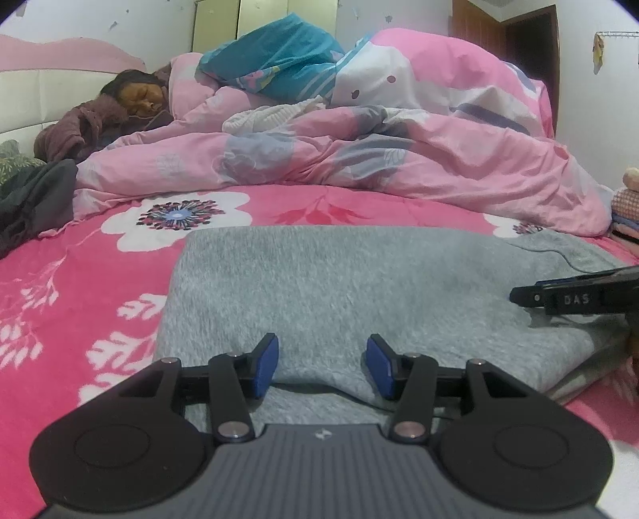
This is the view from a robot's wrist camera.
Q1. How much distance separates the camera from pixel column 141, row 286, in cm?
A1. About 22.1 centimeters.

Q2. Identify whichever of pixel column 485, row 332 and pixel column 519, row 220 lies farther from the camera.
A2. Pixel column 519, row 220.

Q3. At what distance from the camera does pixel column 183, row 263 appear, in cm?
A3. About 21.0 centimeters.

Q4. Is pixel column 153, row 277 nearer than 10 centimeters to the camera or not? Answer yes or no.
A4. No.

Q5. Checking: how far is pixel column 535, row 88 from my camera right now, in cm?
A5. About 62.6 centimeters.

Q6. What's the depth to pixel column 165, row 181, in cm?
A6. About 44.9 centimeters.

